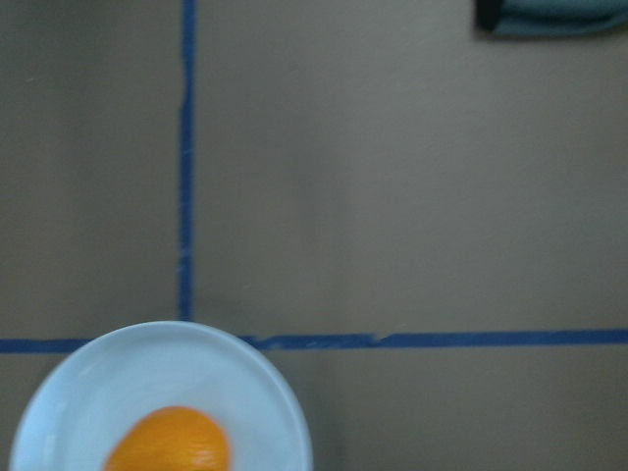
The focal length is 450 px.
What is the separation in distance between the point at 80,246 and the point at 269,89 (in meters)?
0.179

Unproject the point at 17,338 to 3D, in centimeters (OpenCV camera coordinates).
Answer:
(-21.2, 7.4, 32.2)

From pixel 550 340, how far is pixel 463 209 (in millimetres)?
112

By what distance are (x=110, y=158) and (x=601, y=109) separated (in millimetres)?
364

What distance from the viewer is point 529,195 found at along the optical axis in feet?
1.086

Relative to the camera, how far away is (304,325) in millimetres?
326

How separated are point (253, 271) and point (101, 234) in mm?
113

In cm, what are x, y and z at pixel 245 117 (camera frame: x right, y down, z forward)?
(-5.1, -8.7, 33.7)

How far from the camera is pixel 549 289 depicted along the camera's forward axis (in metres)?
0.326

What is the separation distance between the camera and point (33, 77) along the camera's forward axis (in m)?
0.336

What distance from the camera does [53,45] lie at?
338 mm

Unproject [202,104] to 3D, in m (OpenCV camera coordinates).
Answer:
(-0.084, -0.096, 0.337)

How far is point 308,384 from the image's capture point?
12.69 inches

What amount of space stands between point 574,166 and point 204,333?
0.961 feet

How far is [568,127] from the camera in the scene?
33.4 cm

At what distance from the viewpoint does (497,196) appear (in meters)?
0.331

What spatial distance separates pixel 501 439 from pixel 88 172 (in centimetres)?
35.3

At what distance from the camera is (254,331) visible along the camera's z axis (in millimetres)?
325
